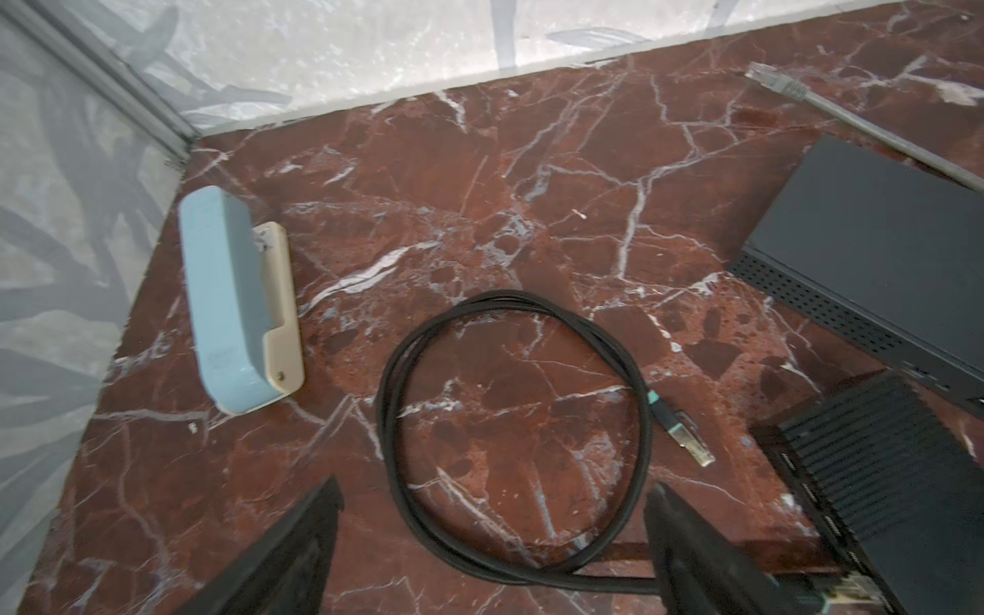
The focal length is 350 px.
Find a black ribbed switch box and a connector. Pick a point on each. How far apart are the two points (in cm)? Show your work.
Black ribbed switch box: pixel (883, 479), depth ≈ 16.0 cm
Connector: pixel (760, 73), depth ≈ 25.8 cm
Gap in the image plane ≈ 23.9 cm
Depth gap = 25.8 - 16.0 = 9.8 cm
Straight-line distance = sqrt(gap in the image plane^2 + depth gap^2) = sqrt(23.9^2 + 9.8^2) = 25.8 cm
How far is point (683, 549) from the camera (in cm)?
7.5
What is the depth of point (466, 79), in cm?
35.8
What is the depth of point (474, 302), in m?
0.242
